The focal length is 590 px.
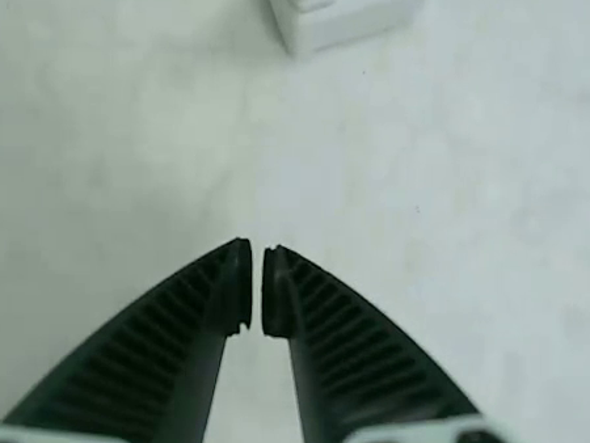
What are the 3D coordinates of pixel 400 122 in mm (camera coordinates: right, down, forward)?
(35, -33, 193)

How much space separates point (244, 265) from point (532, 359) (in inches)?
3.85

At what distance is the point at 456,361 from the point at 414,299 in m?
0.021

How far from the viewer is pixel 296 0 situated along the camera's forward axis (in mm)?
176

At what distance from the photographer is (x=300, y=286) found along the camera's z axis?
0.120 metres

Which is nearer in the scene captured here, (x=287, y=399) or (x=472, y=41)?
(x=287, y=399)

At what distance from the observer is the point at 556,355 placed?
177 millimetres

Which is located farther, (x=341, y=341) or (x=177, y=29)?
(x=177, y=29)

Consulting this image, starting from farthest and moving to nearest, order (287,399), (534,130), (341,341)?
1. (534,130)
2. (287,399)
3. (341,341)

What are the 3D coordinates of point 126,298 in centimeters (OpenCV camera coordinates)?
(-4.9, 2.2, 17.5)

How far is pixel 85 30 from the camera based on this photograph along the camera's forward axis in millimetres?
195

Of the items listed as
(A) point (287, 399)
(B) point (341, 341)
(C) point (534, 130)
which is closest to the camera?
(B) point (341, 341)

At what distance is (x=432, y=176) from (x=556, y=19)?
7.6 cm

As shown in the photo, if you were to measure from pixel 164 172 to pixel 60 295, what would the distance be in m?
0.047

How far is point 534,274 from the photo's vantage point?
0.183m

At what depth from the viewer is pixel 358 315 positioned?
0.109 meters

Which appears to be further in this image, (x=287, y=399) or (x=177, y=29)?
(x=177, y=29)

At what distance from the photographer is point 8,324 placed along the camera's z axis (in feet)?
0.562

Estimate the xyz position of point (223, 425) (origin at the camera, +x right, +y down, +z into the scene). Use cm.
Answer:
(-2.0, 5.6, 16.7)

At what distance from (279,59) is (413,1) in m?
0.048

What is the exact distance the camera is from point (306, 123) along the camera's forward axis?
0.191 m

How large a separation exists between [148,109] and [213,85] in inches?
0.88

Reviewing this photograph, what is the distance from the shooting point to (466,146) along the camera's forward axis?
0.192 m
